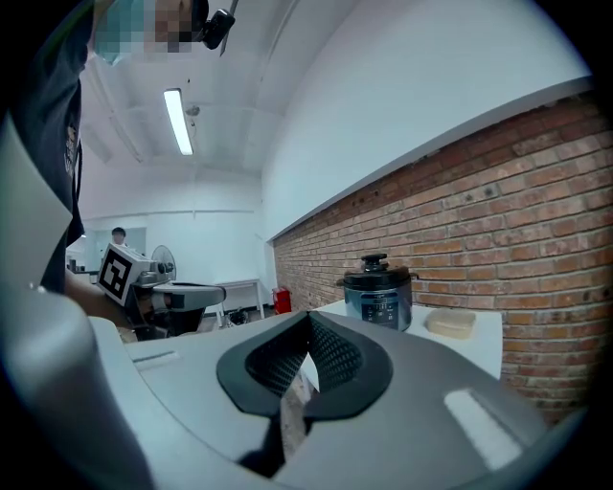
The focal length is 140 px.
Q1. Does the point at column 331, row 202 fall at a range of less than 2 m from the camera? Yes or no?
A1. Yes

Q2. Depth order question: does the point at column 285, row 197 come after the point at column 203, row 205 going away from the camera? Yes or no?
A2. No

Q3. What distance is the point at column 310, row 122 from the camera at?
A3. 1.09 m

